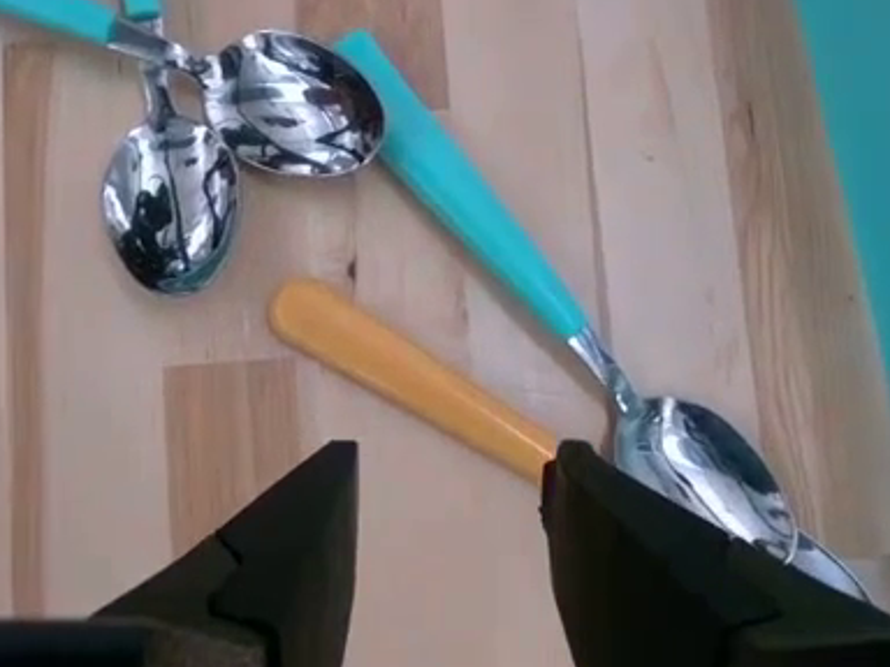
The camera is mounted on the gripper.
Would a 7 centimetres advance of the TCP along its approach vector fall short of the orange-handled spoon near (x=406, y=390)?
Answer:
Yes.
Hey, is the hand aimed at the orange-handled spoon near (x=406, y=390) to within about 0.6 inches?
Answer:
No.
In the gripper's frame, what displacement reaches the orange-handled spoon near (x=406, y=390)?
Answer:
Left by 0.4 centimetres, then down by 3.1 centimetres, then forward by 10.0 centimetres.
